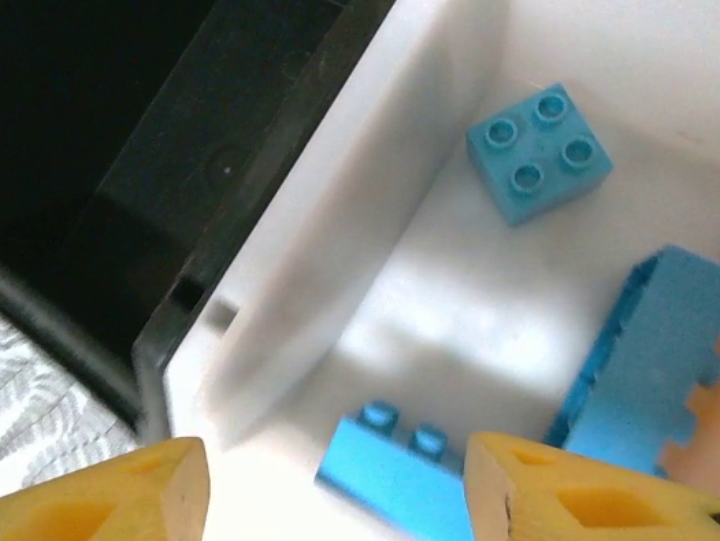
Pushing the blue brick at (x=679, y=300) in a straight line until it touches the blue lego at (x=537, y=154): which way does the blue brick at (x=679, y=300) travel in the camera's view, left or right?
Left.
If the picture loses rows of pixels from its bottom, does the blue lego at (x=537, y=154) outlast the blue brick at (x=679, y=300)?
Yes.
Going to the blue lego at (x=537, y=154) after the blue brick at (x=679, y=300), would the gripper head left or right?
Left.
